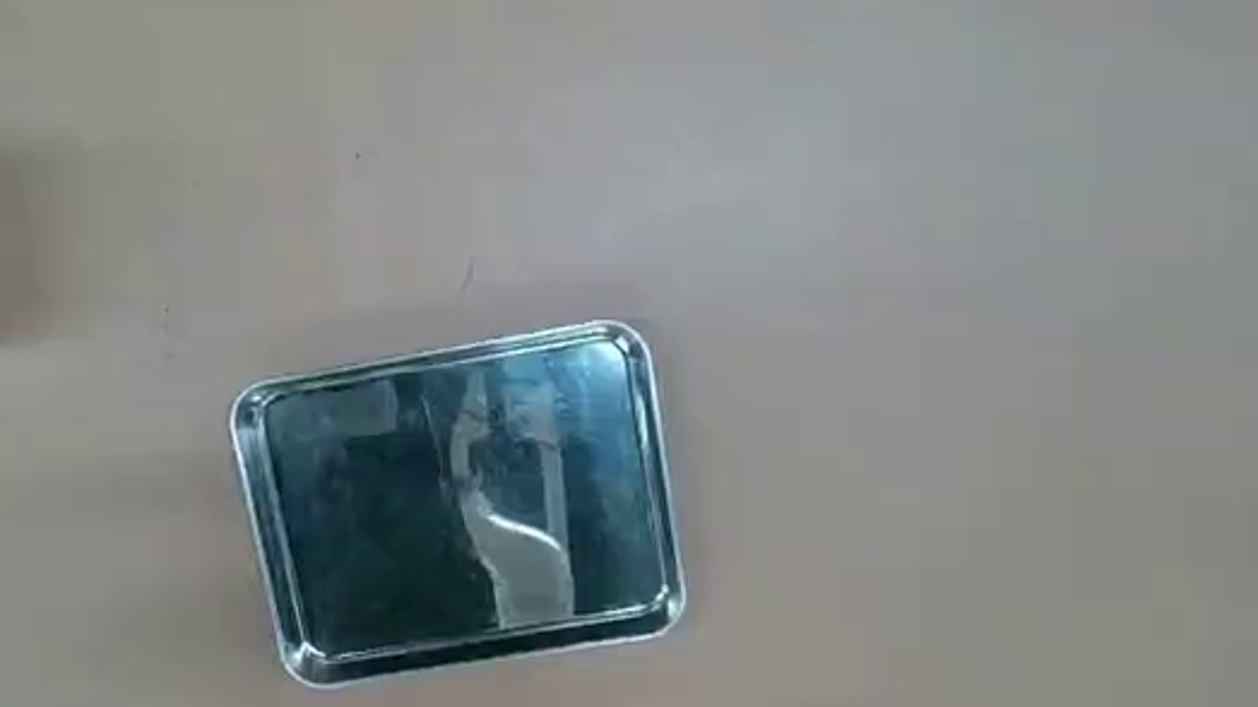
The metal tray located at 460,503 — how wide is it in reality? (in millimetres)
266 mm.
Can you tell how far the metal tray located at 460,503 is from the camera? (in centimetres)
59.8 cm.
